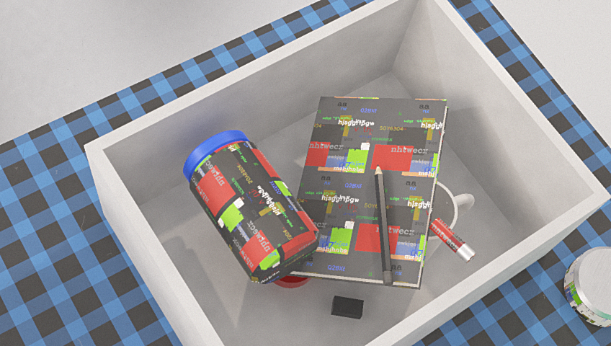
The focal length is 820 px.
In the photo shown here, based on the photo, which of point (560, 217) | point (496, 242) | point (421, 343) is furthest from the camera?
point (496, 242)

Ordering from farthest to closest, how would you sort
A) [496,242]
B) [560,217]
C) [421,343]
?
[496,242], [421,343], [560,217]

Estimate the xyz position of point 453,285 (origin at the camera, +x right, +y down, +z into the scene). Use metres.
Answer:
(0.164, 0.124, 0.908)

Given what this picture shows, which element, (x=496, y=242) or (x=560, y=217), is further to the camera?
(x=496, y=242)

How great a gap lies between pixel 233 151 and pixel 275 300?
187 millimetres

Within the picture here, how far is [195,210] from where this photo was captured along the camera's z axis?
91.0 cm

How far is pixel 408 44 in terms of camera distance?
94.8 cm

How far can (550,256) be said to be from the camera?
36.96 inches

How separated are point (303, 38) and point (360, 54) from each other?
0.11 m

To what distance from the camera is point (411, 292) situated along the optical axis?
0.90 m

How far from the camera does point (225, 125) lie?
861 mm

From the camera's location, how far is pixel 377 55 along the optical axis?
37.32 inches

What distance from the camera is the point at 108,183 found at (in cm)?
73.3

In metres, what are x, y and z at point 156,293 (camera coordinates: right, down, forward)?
(-0.150, 0.121, 0.824)

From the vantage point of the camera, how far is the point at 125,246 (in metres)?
0.86

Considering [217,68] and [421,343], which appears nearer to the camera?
[421,343]

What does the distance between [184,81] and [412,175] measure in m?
0.32

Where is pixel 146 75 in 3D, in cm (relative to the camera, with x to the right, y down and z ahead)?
(-39.0, -23.9, 200.8)

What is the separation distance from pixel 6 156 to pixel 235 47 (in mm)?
298

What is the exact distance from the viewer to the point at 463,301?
78.1 cm

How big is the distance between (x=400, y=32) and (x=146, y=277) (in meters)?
0.39

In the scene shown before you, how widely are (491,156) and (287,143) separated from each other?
9.18 inches

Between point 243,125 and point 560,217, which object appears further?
point 243,125
